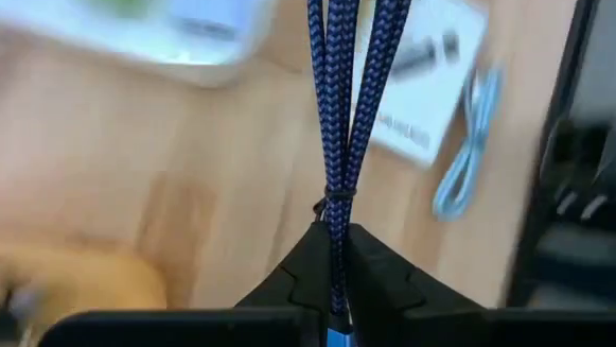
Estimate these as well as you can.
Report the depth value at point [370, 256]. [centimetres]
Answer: 7.9 centimetres.
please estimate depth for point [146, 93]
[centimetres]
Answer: 22.2 centimetres.
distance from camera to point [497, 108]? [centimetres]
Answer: 26.9 centimetres.
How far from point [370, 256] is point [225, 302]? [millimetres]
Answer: 184 millimetres.
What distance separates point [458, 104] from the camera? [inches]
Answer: 10.3 inches.
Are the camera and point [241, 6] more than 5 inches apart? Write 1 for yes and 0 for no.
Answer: 1
